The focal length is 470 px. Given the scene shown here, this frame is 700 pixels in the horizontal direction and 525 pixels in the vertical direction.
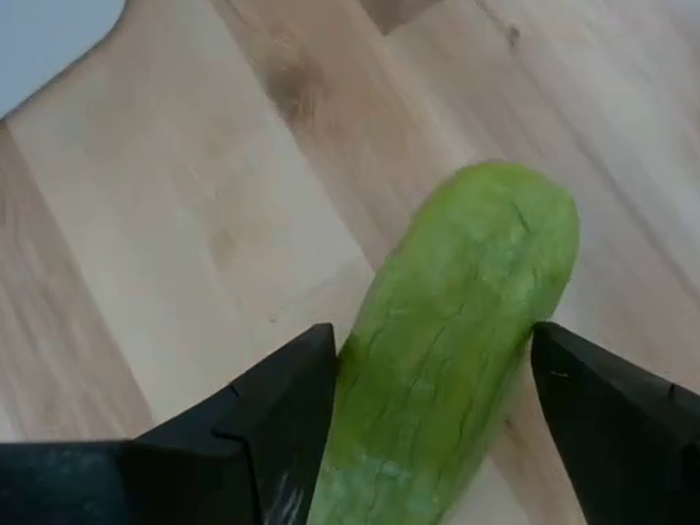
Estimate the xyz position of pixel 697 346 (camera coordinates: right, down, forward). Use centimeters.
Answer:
(10.0, 2.4, 12.6)

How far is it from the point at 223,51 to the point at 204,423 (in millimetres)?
143

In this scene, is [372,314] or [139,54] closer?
[372,314]

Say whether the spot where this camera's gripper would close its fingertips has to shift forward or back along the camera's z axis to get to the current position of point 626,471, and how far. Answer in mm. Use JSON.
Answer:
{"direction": "back", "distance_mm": 41}

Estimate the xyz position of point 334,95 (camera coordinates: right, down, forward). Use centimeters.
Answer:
(-0.5, -5.5, 15.7)

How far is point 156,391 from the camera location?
0.524 ft

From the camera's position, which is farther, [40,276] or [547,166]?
[40,276]

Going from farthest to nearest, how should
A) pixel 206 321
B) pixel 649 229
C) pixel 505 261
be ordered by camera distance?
pixel 206 321, pixel 649 229, pixel 505 261

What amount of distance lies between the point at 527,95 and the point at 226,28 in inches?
4.16

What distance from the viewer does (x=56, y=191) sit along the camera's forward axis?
176mm

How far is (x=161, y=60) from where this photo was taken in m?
0.173

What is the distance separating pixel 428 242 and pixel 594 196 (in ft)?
0.209

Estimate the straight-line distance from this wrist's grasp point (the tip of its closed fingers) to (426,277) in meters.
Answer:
0.016

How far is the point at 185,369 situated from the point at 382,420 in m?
0.082

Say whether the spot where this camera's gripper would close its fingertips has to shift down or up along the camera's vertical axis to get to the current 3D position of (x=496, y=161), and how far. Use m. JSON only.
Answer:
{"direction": "up", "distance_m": 0.051}

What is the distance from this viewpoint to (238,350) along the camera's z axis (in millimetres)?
155

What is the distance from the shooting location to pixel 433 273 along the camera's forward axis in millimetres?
106

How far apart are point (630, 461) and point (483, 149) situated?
0.102 metres

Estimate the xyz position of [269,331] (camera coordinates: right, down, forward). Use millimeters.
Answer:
(-25, 22, 154)

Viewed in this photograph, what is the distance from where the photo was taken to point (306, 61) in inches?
6.32

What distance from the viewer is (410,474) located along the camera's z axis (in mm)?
102

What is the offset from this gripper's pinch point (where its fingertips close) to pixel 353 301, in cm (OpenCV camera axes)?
(-1.9, -0.7, 4.1)

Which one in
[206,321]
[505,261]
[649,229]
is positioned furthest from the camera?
[206,321]

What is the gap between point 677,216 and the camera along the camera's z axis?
131 mm

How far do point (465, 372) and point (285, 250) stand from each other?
76 mm

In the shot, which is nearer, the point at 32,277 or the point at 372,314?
the point at 372,314

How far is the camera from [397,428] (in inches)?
4.04
